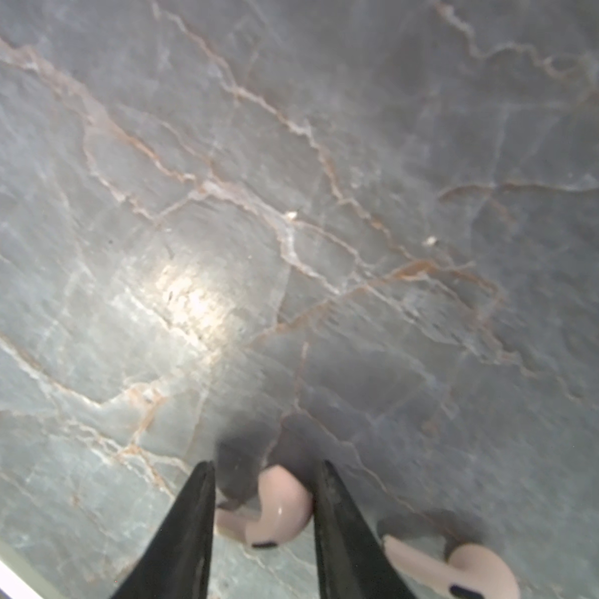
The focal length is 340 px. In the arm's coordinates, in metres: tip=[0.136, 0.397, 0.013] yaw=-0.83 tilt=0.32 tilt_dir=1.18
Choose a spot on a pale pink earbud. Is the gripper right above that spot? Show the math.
Pale pink earbud: pixel (268, 531)
Spot straight below the gripper: (261, 482)
Error right in the image ≈ 0.003 m
Error up in the image ≈ -0.008 m
Image right, in the arm's axes = (cos(yaw), sin(yaw)) = (cos(-0.83), sin(-0.83)) = (0.675, -0.738)
Image up, in the arm's axes = (-sin(yaw), cos(yaw)) = (0.738, 0.675)
Move = error right × image right + error up × image up = 0.003 × (0.675, -0.738) + (-0.008) × (0.738, 0.675) = (-0.004, -0.008) m
Target = tip + move = (0.136, 0.397) + (-0.004, -0.008) = (0.132, 0.389) m
Distance to move = √((-0.004)² + (-0.008)²) = 0.009 m
Lined up (within 0.02 m)? 0.009 < 0.02, so yes
